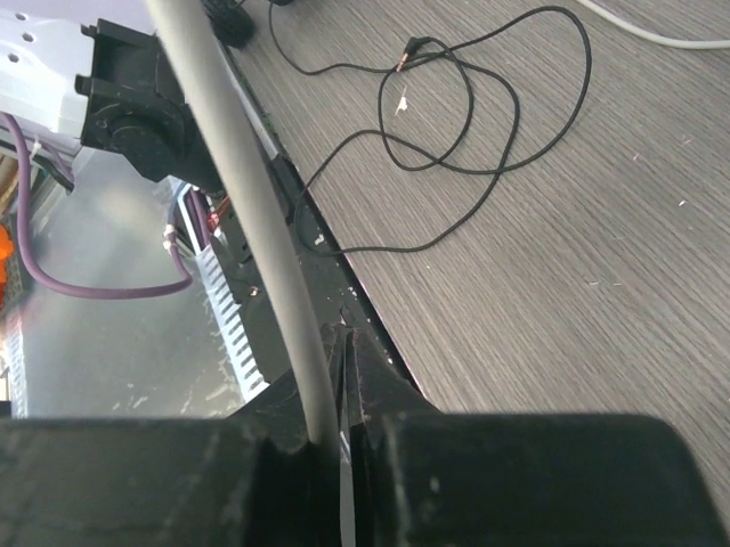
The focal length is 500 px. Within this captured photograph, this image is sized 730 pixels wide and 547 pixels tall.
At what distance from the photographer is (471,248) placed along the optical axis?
1.007 feet

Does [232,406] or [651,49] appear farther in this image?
[232,406]

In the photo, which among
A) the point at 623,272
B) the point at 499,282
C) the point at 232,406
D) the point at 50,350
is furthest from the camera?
the point at 50,350

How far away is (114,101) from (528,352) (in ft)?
1.011

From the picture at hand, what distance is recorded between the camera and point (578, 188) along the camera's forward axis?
27.8 centimetres

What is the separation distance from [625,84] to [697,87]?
0.113ft

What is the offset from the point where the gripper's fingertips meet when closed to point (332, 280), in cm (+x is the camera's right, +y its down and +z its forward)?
(-1.7, -1.4, 21.5)

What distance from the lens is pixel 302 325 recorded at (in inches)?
3.26

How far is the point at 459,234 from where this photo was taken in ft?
1.031

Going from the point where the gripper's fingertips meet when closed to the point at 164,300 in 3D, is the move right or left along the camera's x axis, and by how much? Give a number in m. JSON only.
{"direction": "left", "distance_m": 0.189}

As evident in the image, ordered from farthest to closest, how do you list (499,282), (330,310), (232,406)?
1. (232,406)
2. (330,310)
3. (499,282)

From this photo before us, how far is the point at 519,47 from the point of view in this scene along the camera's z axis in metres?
0.321

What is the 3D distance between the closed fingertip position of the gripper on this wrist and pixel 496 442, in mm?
117

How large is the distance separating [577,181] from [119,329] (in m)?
0.460

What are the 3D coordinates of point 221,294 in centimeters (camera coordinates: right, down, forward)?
(-12.5, 1.9, 42.9)

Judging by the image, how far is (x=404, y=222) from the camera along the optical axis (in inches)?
13.40

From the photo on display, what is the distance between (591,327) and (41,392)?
614 millimetres

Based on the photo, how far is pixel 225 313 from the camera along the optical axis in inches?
16.55

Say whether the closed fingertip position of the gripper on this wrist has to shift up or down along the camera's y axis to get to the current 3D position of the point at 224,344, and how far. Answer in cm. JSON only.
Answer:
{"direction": "down", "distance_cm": 4.0}

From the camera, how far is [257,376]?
0.380m

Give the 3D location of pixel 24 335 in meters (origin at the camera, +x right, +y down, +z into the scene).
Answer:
(-0.458, 0.084, 0.645)

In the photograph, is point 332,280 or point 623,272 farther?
point 332,280

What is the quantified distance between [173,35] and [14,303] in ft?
2.574

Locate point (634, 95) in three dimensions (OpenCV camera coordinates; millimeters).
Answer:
(148, -98, 273)

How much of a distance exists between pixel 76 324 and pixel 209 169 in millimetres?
301

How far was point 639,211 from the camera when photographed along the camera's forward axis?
0.257 meters

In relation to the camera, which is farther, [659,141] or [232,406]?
[232,406]
